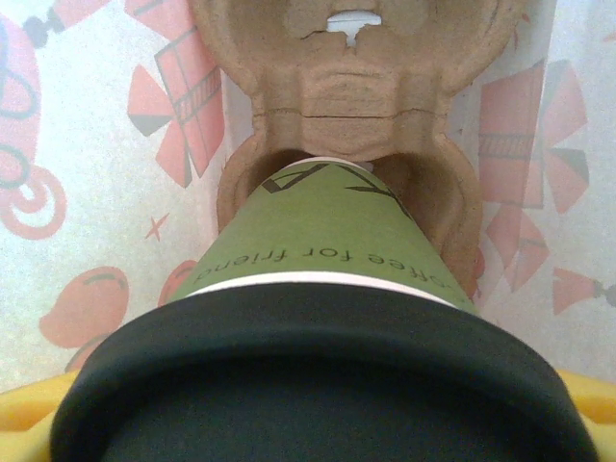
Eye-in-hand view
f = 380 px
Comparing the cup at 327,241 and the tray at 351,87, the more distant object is the tray.
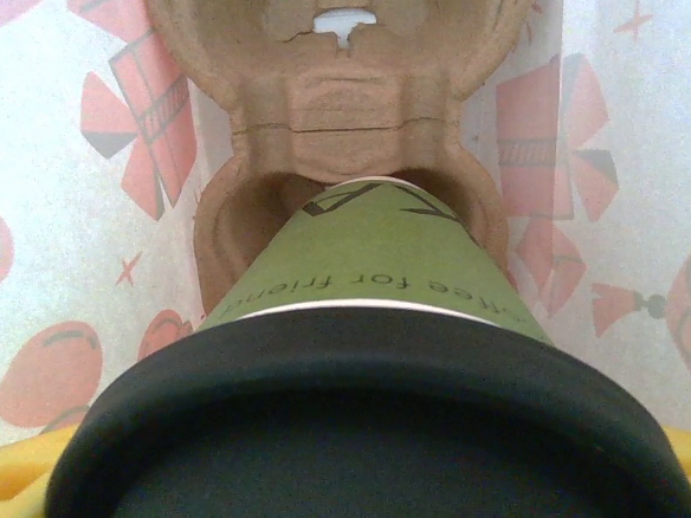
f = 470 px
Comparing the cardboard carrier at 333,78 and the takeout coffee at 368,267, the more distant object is the cardboard carrier.
